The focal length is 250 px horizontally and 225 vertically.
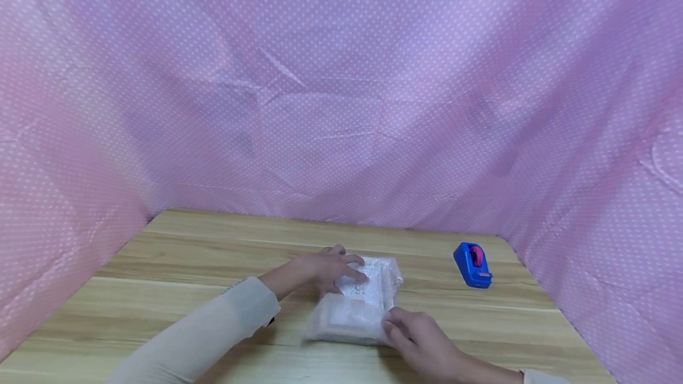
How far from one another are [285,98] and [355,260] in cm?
40.4

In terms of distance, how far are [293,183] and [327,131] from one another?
0.178 meters

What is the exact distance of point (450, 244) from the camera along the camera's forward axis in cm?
71.2

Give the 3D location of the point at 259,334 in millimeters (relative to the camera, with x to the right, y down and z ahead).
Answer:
(-157, 288, 453)

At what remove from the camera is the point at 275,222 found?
0.697m

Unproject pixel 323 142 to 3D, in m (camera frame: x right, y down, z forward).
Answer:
(-0.049, -0.128, 0.569)

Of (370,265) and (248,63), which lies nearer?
(248,63)

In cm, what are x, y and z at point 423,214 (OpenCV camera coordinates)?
(22.3, 7.0, 70.2)

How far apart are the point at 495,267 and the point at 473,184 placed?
24.5cm

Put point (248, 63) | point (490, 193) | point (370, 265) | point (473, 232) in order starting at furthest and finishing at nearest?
1. point (473, 232)
2. point (490, 193)
3. point (370, 265)
4. point (248, 63)

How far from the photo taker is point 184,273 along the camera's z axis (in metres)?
0.519

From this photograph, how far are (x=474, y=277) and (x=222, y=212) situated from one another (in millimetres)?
687

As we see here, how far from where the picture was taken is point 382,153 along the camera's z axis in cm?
55.6

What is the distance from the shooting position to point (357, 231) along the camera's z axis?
2.338 ft

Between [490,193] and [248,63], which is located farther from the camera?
[490,193]

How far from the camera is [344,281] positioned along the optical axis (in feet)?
1.796

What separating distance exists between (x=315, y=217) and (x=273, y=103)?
0.351 meters

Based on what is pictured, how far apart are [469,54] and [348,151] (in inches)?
11.80

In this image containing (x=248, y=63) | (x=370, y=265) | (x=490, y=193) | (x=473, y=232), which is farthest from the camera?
(x=473, y=232)

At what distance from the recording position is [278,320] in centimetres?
46.3

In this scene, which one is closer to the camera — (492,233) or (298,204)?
(298,204)

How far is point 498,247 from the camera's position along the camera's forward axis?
2.273ft

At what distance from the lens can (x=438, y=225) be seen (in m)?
0.731
